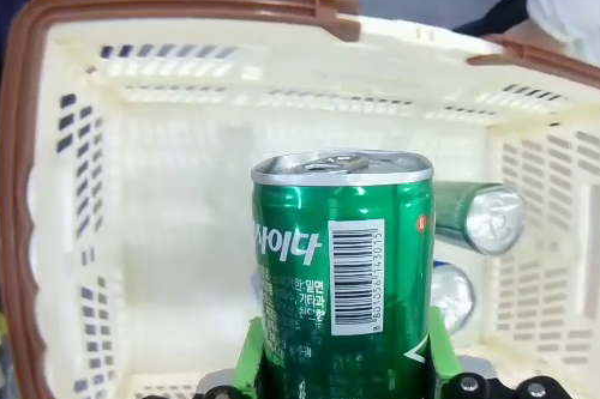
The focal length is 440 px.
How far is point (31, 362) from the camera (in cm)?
15.3
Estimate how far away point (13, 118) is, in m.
0.145
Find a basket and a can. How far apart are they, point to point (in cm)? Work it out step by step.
Basket: pixel (145, 98), depth ≈ 33.4 cm
Can: pixel (342, 218), depth ≈ 10.4 cm
Difference in the image plane ≈ 18.3 cm
Depth difference = 33.4 − 10.4 = 23.0 cm
Total distance = √(difference in the image plane² + depth difference²) = √(18.3² + 23.0²) = 29.4 cm
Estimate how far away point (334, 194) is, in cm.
10.3
